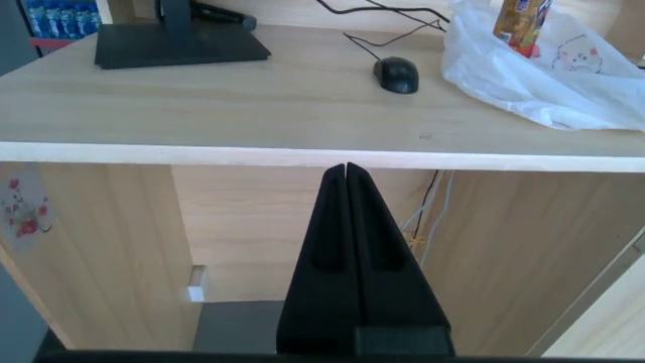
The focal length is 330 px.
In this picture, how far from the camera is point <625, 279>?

Estimated at 449 mm.

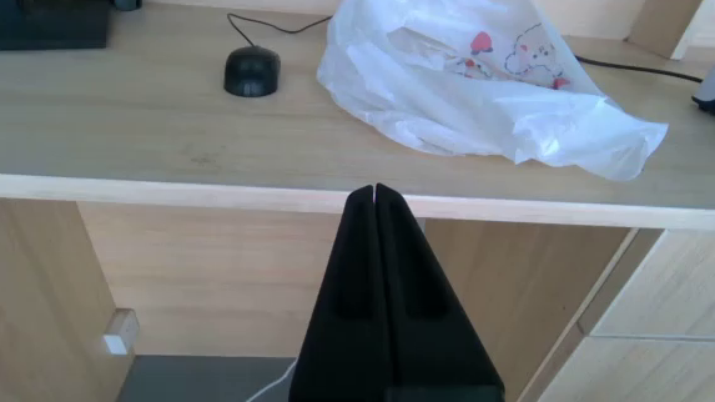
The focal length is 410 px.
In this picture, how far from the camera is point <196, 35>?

Estimated at 506 mm.

